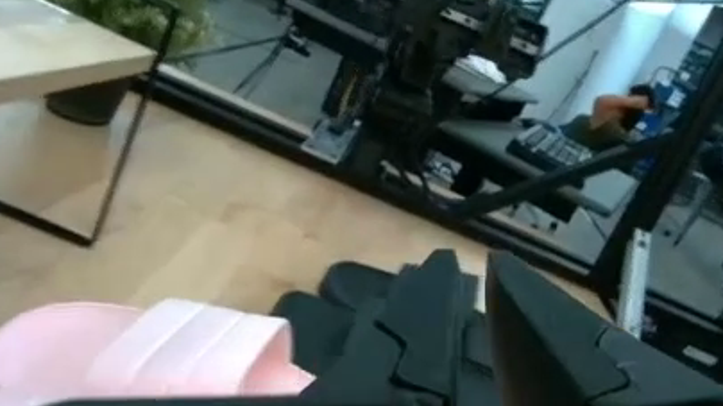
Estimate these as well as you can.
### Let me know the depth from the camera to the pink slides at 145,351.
~278 mm

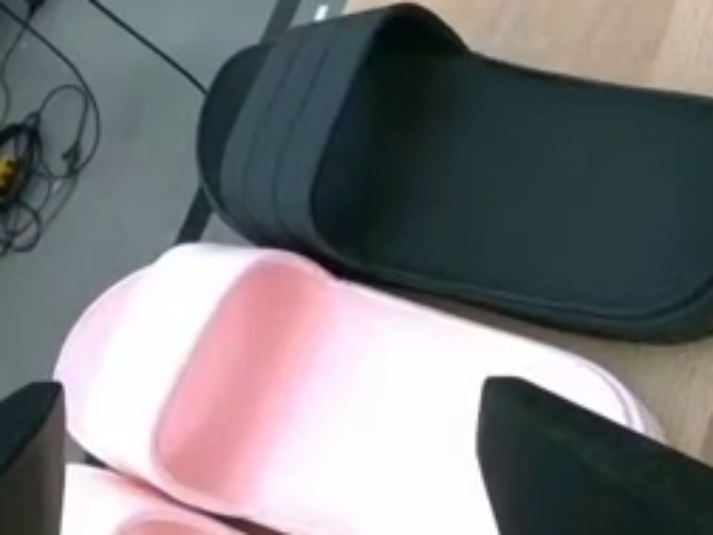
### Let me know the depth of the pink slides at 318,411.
~311 mm

